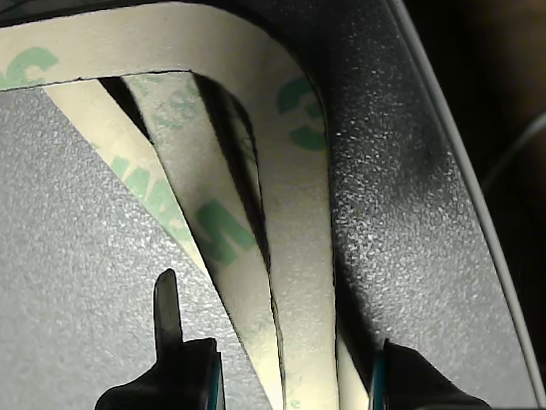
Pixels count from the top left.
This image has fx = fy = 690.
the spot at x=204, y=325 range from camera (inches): 6.4
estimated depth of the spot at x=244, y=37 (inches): 3.7
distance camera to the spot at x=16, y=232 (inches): 6.0
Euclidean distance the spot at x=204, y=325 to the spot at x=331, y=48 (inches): 2.9
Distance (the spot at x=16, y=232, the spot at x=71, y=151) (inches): 1.1
